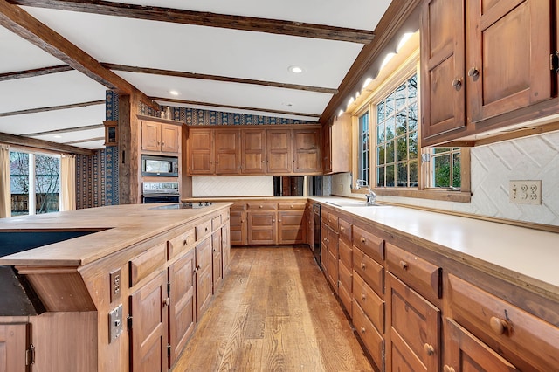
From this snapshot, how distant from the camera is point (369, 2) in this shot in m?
1.80

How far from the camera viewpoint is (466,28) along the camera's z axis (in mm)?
1091

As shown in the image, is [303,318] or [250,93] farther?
[250,93]

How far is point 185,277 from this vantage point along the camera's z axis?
1.68 metres

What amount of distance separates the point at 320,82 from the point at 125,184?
3285mm

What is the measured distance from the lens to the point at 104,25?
256 centimetres

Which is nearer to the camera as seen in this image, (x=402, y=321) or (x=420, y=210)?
(x=402, y=321)

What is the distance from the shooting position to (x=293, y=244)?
4.66m

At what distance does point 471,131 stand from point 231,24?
6.89ft

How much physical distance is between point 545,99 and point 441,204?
3.87ft

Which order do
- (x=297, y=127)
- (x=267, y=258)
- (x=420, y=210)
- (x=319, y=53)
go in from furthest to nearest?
(x=297, y=127) > (x=267, y=258) > (x=319, y=53) > (x=420, y=210)

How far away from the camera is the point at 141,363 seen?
109 cm

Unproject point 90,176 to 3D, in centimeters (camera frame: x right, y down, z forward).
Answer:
(-614, -30, 820)

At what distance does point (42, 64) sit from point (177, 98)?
1814mm

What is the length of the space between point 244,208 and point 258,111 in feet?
6.05

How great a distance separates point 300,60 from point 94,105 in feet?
13.8

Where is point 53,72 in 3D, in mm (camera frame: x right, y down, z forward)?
(-2968, -1498, 3318)

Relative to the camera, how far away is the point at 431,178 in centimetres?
210

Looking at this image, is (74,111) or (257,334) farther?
(74,111)

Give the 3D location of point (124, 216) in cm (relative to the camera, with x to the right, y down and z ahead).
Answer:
(-107, 21, 174)

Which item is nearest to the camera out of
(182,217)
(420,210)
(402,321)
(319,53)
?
(402,321)

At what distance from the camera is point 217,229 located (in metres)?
2.67

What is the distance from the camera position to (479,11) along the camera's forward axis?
3.38 ft
